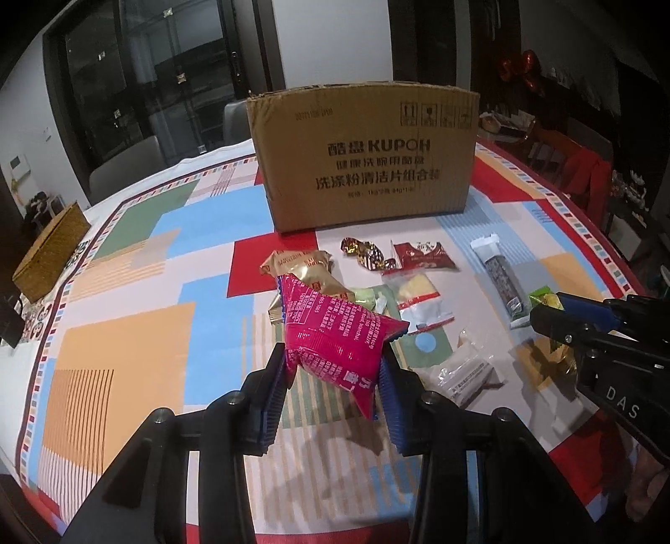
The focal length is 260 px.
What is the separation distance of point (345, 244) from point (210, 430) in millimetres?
208

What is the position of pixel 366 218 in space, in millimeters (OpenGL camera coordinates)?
(38, 72, -272)

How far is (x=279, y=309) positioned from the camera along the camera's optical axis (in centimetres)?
17.5

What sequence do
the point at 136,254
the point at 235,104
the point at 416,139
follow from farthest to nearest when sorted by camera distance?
the point at 235,104, the point at 136,254, the point at 416,139

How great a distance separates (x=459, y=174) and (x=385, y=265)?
142mm

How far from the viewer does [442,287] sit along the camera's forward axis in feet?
0.70

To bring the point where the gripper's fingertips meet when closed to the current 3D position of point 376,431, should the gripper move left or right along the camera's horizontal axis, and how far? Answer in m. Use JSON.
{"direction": "right", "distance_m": 0.028}

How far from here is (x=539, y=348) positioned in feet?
0.52

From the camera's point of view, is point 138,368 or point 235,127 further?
point 235,127

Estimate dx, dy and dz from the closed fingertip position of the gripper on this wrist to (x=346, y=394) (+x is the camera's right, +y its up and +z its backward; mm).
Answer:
(10, -40, -33)

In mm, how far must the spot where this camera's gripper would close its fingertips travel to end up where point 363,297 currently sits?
81

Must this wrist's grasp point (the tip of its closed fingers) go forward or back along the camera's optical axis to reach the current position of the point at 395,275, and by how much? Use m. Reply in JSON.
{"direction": "forward", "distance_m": 0.086}

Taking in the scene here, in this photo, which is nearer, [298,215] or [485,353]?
[485,353]

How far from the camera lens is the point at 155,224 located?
1.168 feet

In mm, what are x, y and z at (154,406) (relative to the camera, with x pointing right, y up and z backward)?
(-148, -102, -159)

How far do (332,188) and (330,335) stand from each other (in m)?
0.18

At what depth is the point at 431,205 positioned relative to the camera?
0.27 metres

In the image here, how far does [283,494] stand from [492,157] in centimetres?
61.4

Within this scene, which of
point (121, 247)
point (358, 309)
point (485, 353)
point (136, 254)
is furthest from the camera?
point (121, 247)

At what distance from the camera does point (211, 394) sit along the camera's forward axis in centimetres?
16.7

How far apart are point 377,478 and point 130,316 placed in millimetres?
288

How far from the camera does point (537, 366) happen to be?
0.15m

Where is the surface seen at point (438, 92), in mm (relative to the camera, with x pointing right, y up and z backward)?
(97, 176, -172)

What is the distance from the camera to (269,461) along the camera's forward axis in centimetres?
13.5

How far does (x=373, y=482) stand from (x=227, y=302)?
19.2 centimetres

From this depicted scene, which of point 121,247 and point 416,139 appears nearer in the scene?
point 416,139

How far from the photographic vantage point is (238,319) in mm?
212
